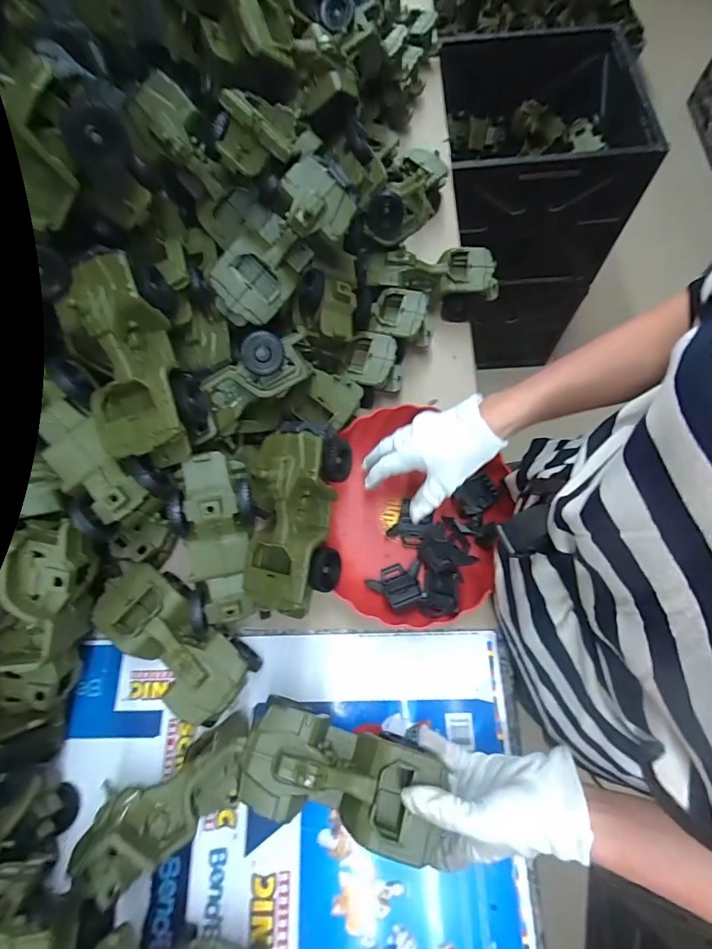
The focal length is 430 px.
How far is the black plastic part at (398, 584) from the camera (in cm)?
48.7
